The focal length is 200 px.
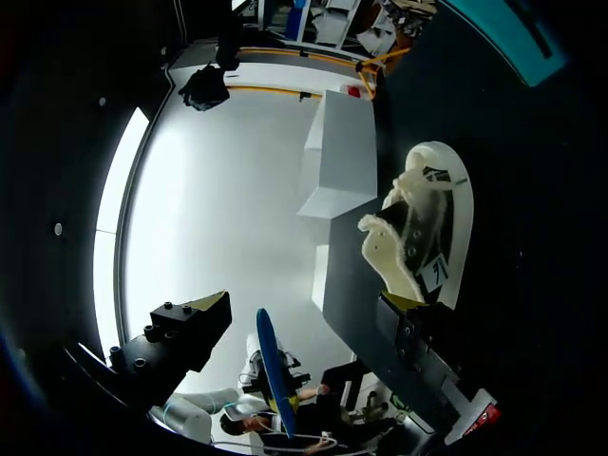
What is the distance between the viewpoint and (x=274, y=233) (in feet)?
5.377

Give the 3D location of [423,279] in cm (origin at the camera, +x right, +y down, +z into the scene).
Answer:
(12.1, 5.6, 17.5)

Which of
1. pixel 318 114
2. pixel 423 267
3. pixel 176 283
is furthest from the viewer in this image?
pixel 176 283

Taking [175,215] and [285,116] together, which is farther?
[285,116]

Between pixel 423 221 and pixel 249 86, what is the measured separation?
5.104ft

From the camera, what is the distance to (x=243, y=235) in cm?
159.9

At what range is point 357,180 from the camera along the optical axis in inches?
16.93

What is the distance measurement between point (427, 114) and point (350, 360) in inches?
81.02

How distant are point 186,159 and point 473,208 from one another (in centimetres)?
201.9

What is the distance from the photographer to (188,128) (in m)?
1.612

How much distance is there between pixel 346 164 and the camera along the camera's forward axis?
0.428 metres

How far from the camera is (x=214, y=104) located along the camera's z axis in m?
1.169

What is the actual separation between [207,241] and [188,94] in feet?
4.049

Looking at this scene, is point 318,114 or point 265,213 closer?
point 318,114

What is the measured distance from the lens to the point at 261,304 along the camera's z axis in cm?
156.9

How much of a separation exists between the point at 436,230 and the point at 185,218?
179.8 cm

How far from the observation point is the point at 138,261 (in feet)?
4.645

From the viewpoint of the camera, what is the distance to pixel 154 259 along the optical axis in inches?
57.04

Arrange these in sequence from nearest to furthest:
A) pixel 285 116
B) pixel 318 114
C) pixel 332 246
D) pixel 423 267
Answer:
1. pixel 423 267
2. pixel 318 114
3. pixel 332 246
4. pixel 285 116

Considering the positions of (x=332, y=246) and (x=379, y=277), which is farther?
(x=332, y=246)

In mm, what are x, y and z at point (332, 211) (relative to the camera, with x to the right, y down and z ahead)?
(90, -47, 644)

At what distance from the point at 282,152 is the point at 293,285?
1.157m

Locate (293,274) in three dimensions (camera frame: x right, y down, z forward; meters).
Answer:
(-0.099, 0.400, 1.634)
